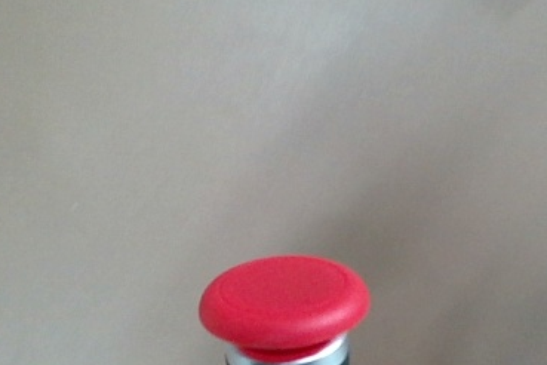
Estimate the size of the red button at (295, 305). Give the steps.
Actual size ≈ 3.7 cm
Opposite edges: (204, 324), (367, 291)
Size in pixels = √((367 − 204)² + (324 − 291)²) = 166 px
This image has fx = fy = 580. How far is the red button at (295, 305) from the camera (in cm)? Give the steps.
Distance from the camera = focal length × actual size ÷ size in pixels = 580 × 3.7 ÷ 166 = 12.9 cm
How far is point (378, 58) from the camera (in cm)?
36.6
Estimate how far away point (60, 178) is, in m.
0.384
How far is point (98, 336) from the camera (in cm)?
41.4
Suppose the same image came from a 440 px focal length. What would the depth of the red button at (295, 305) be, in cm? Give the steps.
Distance from the camera = focal length × actual size ÷ size in pixels = 440 × 3.7 ÷ 166 = 9.8 cm
